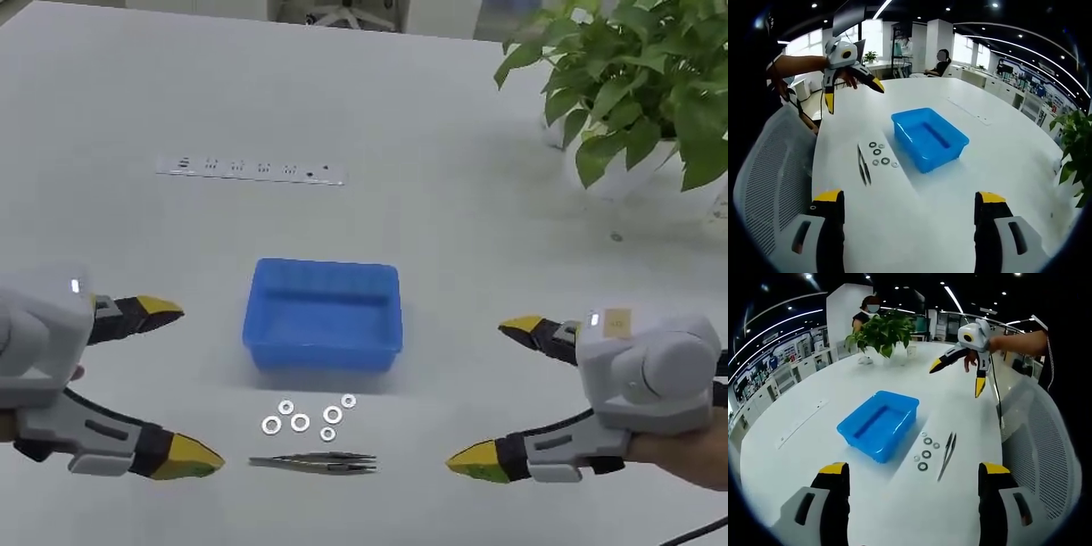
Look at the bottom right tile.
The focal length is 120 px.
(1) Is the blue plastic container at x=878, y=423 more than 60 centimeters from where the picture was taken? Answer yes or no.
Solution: No.
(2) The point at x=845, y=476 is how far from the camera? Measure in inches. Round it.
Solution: 3 inches.
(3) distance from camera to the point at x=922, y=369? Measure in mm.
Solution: 604 millimeters.
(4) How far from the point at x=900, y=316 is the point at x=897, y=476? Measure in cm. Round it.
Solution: 71 centimeters.
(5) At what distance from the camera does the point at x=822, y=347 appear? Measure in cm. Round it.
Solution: 248 centimeters.
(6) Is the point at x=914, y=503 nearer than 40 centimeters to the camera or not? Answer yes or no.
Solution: Yes.
